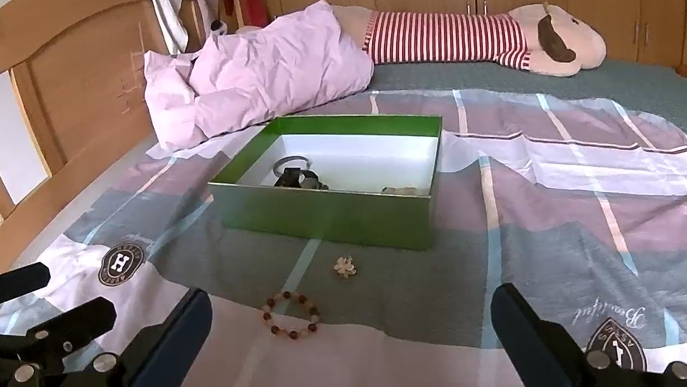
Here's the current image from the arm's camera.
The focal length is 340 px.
Question: Camera's view: is leftward or rightward the way to push the wooden bed rail seen at (x=84, y=20) so it ends up touching the charm seen at (x=344, y=267)?
Answer: rightward

Question: Pulling the wooden bed rail seen at (x=84, y=20) to centre it in the picture: is the trailing edge its left or right side?
Answer: left

Question: Suppose the picture is drawn on a screen starting at its bottom row. Which shows up first, the charm seen at (x=344, y=267) or the wooden bed rail seen at (x=84, y=20)?
Answer: the charm

